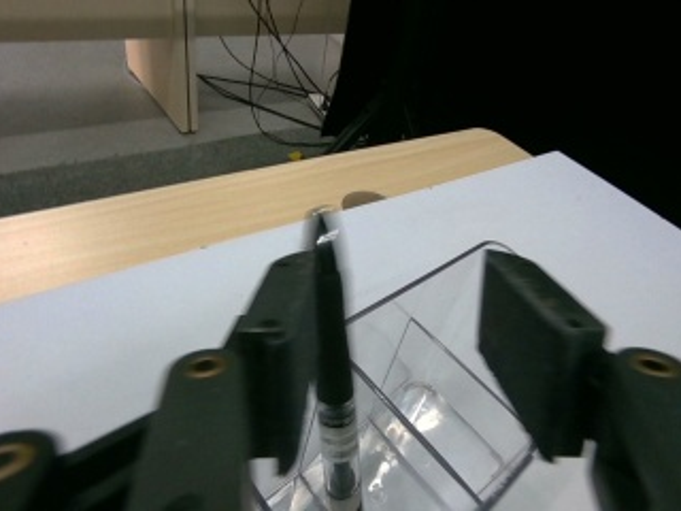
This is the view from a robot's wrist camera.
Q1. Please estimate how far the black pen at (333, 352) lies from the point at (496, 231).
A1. 11.7 inches

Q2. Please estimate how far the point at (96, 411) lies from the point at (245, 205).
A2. 7.9 inches

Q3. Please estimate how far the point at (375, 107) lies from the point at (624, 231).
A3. 39.5 inches

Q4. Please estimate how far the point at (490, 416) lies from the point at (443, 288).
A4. 4.2 inches

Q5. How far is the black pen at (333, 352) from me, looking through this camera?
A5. 4.1 inches

